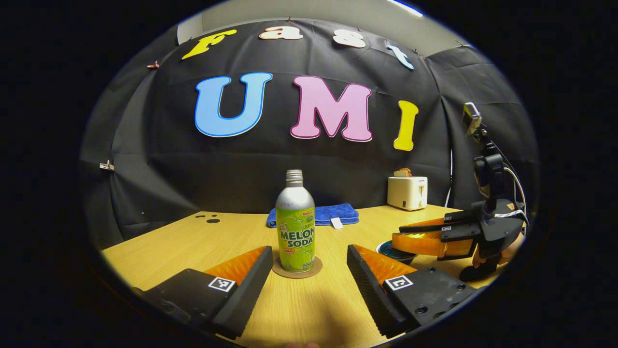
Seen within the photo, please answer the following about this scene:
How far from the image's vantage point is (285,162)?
22.89 inches

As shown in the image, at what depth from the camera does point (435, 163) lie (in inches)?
23.21

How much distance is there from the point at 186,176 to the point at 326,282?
2.158 feet

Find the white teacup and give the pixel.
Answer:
(394, 252)

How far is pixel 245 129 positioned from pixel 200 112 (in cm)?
22.7

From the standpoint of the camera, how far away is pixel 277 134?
0.55m

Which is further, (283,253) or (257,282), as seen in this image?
(283,253)

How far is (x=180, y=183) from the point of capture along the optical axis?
502mm

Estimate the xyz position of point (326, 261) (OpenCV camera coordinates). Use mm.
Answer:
(35, 192, 269)

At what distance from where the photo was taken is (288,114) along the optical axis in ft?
1.77

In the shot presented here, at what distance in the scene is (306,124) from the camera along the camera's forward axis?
1.823 ft

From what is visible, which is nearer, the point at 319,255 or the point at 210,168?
the point at 319,255

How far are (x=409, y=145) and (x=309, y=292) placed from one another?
0.81 m

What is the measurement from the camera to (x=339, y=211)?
570 millimetres

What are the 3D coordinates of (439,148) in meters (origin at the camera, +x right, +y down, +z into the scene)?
(0.664, -0.169, 0.568)

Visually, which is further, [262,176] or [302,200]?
[262,176]

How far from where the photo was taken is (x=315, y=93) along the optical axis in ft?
1.76

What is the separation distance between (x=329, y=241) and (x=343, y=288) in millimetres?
194
